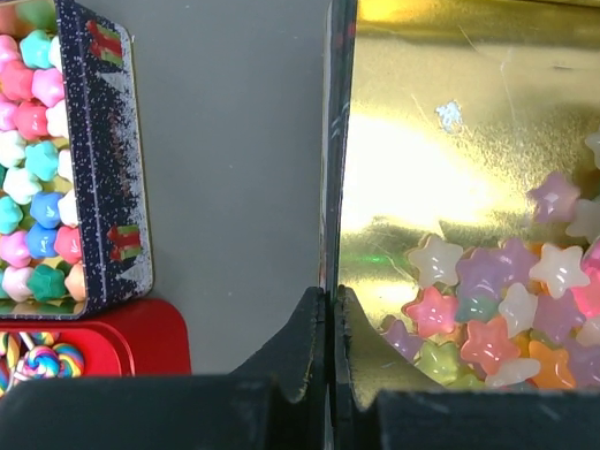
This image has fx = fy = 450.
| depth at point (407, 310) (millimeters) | 192 |
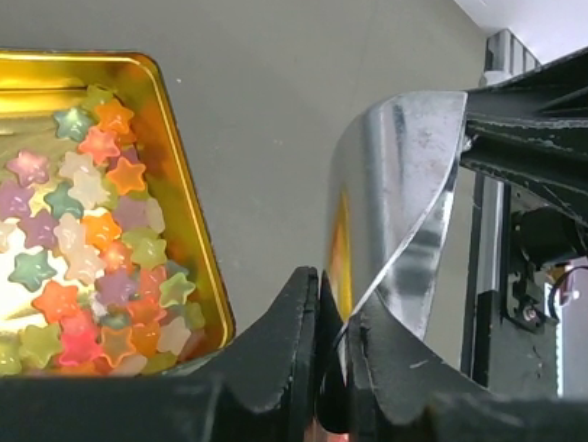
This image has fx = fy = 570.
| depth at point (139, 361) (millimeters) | 307 |
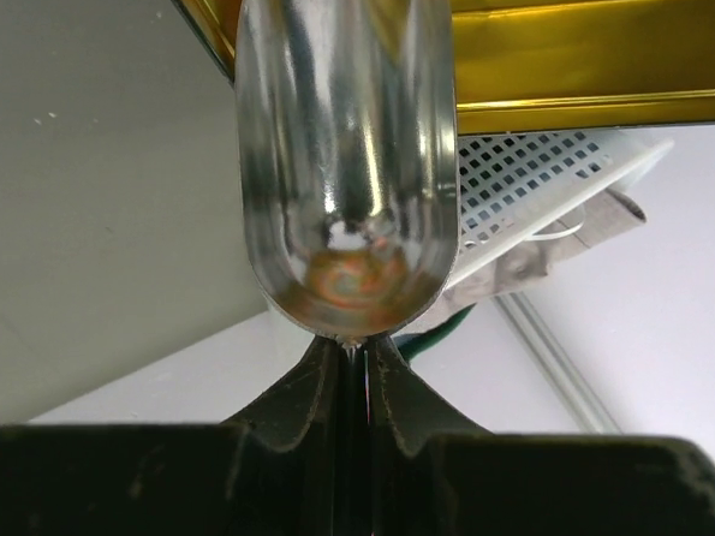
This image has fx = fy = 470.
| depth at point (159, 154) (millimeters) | 216 |
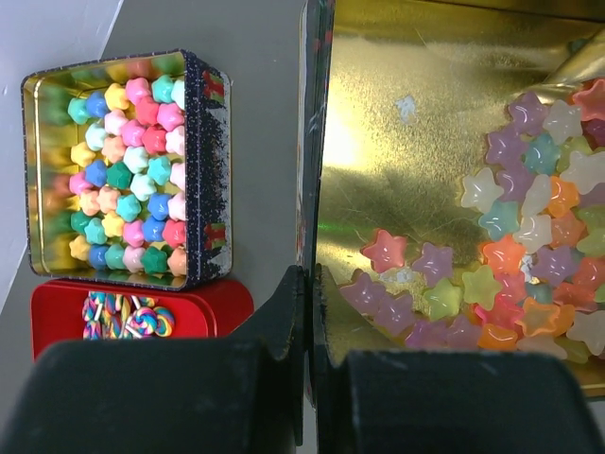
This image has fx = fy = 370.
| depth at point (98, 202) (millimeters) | 328 |
